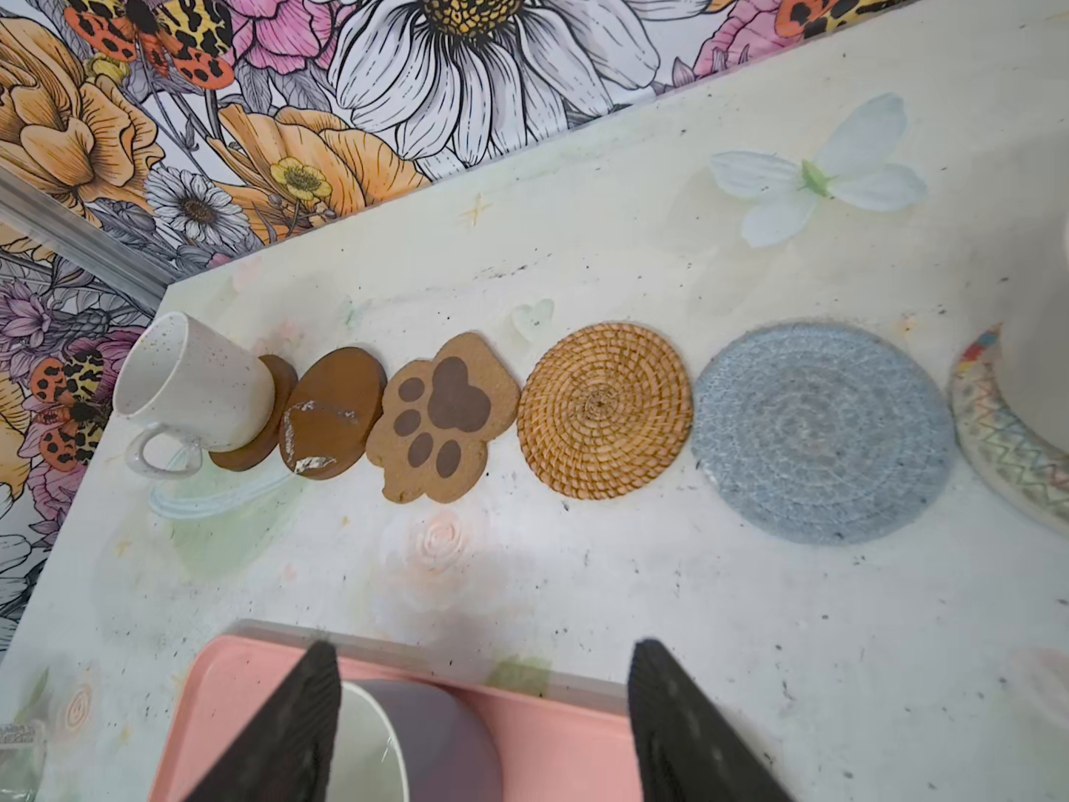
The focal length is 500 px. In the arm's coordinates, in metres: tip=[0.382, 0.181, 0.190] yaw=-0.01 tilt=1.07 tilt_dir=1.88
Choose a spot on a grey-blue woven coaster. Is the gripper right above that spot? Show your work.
Grey-blue woven coaster: pixel (825, 433)
Where the gripper would land: (670, 677)
Error right in the image ≈ 0.090 m
Error up in the image ≈ 0.094 m
Image right, in the arm's axes = (cos(yaw), sin(yaw)) = (cos(-0.01), sin(-0.01)) = (1.000, -0.010)
Image up, in the arm's axes = (-sin(yaw), cos(yaw)) = (0.010, 1.000)
Move = error right × image right + error up × image up = 0.090 × (1.000, -0.010) + 0.094 × (0.010, 1.000) = (0.091, 0.093) m
New position = tip + move = (0.382, 0.181) + (0.091, 0.093) = (0.473, 0.274) m
Length of the move = √(0.091² + 0.093²) = 0.130 m
Lined up (within 0.02 m)? 0.130 ≥ 0.02, so no
